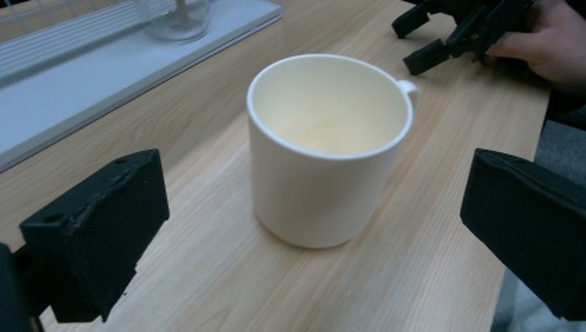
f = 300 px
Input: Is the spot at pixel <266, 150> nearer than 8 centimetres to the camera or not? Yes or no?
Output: no
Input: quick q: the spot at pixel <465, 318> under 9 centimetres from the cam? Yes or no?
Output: no
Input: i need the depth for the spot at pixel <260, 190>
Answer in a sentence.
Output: It's 17.3 centimetres away.
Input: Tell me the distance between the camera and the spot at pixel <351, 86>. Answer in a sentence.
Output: I'd say 18.2 centimetres.
